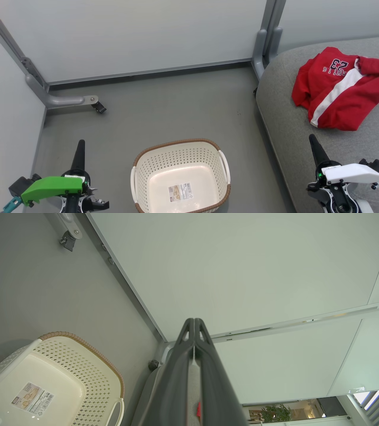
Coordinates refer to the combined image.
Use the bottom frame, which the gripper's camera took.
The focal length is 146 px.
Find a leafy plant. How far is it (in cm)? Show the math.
Location: (272, 413)
Endpoints: (261, 414), (291, 412)
Size in pixels = sqrt((291 - 261)^2 + (414 - 412)^2) = 30 px
Physical size ≈ 84.2 cm
Distance from the camera = focal length * physical size / size in pixels = 146 * 84.2 / 30 = 409.8 cm
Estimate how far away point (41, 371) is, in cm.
37.3
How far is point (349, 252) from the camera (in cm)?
56.2
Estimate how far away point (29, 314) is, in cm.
38.4
